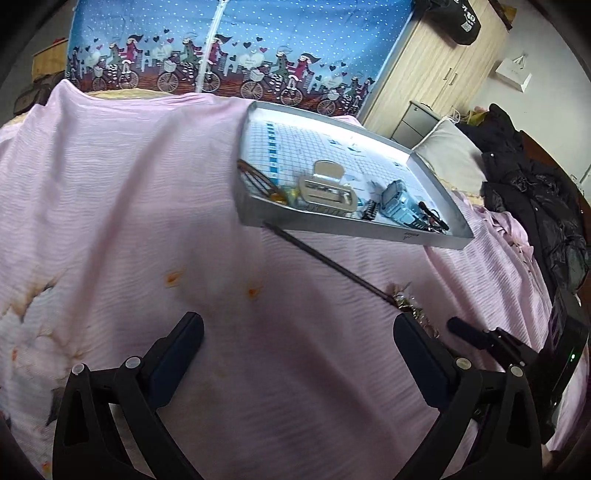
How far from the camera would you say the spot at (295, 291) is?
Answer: I'd say 16.8 cm.
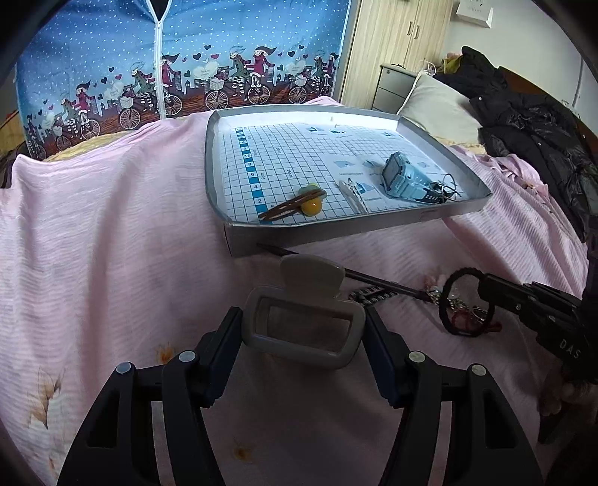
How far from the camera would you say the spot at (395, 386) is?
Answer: I'd say 6.3 cm.
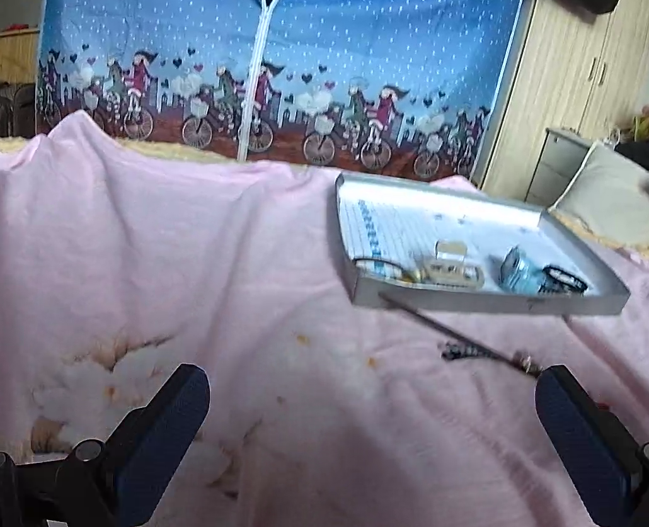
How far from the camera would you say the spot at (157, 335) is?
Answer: I'd say 24.3 cm.
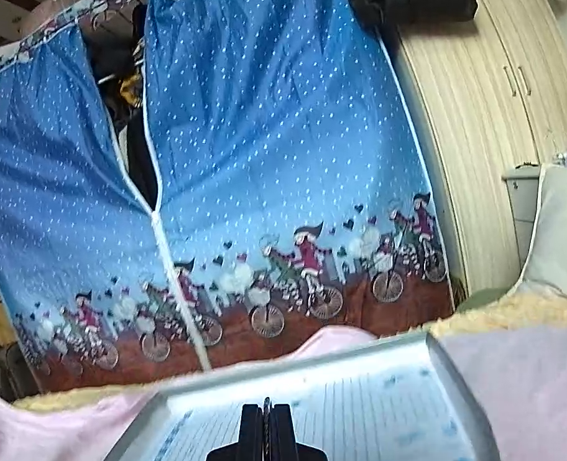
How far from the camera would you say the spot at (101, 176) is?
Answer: I'd say 107.0 cm.
